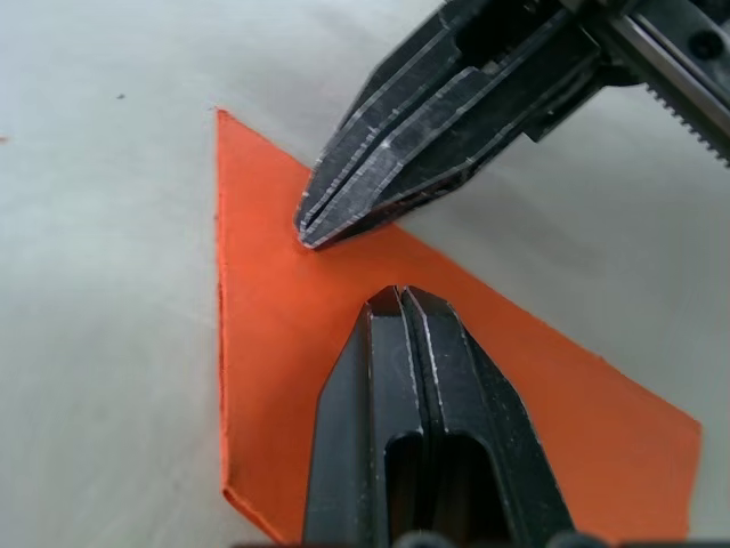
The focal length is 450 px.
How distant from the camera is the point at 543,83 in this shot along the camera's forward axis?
0.09 meters

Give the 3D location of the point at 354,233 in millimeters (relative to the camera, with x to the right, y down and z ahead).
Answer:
(-3, -9, 103)

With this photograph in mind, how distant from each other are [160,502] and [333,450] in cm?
4.3

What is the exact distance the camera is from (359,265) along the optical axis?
0.10 meters

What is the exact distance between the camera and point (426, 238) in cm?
12.3

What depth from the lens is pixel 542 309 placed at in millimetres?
118

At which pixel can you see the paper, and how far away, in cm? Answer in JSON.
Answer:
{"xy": [273, 377], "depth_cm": 8.3}

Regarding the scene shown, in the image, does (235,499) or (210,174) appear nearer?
(235,499)

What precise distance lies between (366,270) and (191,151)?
0.182ft

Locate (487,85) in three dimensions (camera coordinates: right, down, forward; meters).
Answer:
(0.025, -0.038, 0.091)

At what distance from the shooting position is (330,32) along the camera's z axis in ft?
0.48

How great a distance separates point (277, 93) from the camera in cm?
13.0

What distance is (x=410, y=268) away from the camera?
10.8cm

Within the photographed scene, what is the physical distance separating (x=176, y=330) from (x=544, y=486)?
0.243ft

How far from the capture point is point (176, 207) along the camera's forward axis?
4.20 inches

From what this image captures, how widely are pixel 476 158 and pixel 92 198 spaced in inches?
3.43

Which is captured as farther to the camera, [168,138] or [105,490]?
[168,138]
